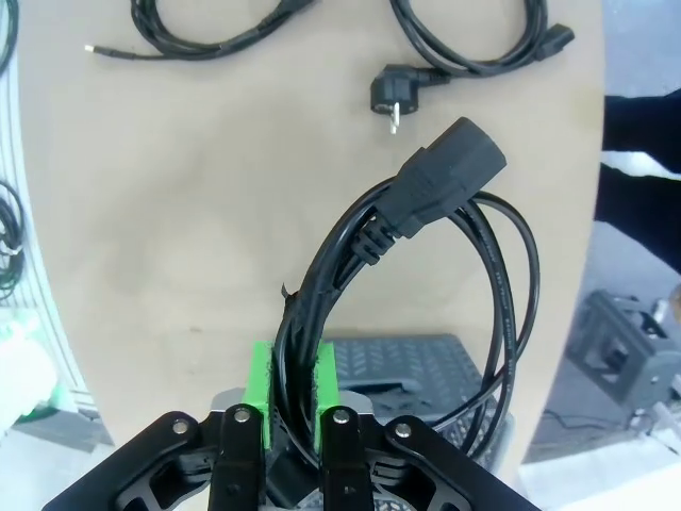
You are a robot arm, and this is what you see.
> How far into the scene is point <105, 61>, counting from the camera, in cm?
27.5cm.
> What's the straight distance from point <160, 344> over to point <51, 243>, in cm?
17.1cm.
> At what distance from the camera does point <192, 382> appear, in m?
0.407m.
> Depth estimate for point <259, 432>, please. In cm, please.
9.0cm.
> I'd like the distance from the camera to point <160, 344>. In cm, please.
38.8cm.
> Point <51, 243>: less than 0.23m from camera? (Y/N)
N.
